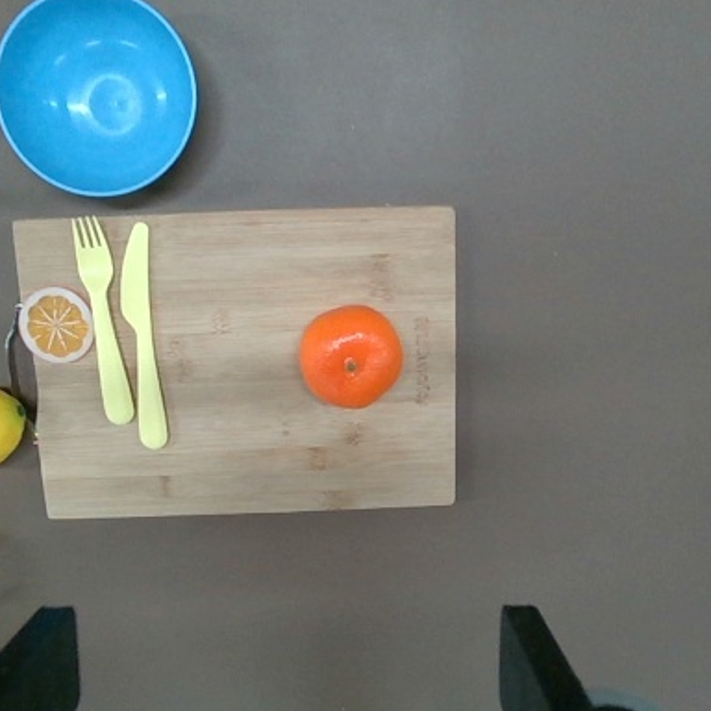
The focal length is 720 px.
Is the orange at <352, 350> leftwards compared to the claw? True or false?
False
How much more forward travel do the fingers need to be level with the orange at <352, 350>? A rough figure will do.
The orange at <352, 350>: 34 centimeters.
